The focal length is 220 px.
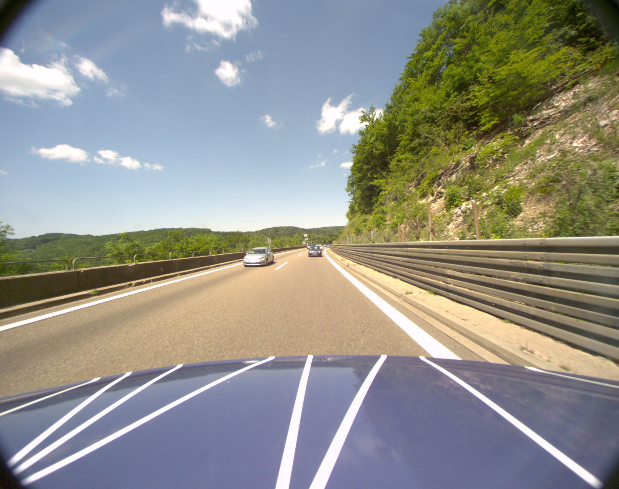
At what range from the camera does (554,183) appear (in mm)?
5894

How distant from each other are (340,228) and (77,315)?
4365cm

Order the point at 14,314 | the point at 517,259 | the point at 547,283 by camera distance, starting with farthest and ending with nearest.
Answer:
1. the point at 14,314
2. the point at 517,259
3. the point at 547,283

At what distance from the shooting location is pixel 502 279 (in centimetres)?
356

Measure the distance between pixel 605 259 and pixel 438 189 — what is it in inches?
578

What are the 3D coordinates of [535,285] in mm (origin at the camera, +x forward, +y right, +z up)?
(3047, 3149, -538)

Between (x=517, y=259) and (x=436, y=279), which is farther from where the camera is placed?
(x=436, y=279)

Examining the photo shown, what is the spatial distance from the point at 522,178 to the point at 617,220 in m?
4.60

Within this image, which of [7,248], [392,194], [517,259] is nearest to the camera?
[517,259]

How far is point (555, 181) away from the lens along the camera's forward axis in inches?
230

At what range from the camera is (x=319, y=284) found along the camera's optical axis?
895 cm

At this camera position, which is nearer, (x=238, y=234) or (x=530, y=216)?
(x=530, y=216)

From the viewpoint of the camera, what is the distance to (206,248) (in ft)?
82.4

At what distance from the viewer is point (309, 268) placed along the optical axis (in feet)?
49.9

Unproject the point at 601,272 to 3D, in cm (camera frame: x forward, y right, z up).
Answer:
(233, 312, -28)

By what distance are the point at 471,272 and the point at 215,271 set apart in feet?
47.1

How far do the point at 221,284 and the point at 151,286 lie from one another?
288 cm

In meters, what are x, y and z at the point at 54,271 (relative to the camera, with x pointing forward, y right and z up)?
(18.00, -21.26, -2.05)

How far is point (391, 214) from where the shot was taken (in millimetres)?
19751

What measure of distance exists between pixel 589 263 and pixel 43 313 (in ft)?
35.8

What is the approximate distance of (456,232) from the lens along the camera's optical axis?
8.79 m

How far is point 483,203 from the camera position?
27.2 ft

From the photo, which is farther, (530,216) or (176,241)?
(176,241)
